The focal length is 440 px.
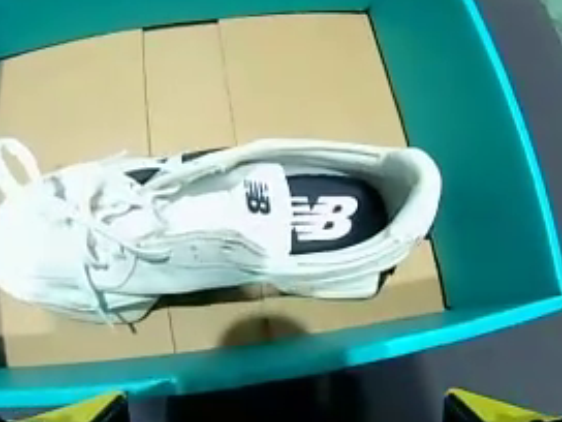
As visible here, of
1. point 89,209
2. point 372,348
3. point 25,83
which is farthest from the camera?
point 25,83

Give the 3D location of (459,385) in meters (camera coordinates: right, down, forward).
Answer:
(0.146, 0.140, 0.315)

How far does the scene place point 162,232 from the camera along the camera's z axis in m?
0.212

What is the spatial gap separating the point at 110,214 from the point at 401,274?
21.7 cm

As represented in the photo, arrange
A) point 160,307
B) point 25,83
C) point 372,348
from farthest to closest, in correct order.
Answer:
point 25,83
point 160,307
point 372,348

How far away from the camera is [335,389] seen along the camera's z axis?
302 mm

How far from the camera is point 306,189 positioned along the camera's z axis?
28.0 cm

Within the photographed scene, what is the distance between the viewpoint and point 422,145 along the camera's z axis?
33.4cm

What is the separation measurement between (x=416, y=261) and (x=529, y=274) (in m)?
0.116

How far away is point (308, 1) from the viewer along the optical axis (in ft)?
1.185

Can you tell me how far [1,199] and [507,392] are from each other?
451 millimetres

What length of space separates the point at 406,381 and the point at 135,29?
1.217ft

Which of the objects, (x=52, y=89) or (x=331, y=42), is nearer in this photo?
(x=52, y=89)

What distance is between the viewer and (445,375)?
0.316 metres

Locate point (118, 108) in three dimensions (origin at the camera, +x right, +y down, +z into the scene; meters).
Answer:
(-0.130, -0.084, 0.331)

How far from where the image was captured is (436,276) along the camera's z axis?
0.330 metres

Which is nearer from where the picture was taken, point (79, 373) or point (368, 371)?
point (79, 373)

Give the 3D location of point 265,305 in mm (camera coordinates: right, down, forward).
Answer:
(-11, 66, 304)

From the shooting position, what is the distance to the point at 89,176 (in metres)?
0.238

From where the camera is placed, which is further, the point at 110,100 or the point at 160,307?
the point at 110,100

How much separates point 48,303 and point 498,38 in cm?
49.5

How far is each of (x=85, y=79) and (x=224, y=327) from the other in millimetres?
233

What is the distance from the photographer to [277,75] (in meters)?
0.356
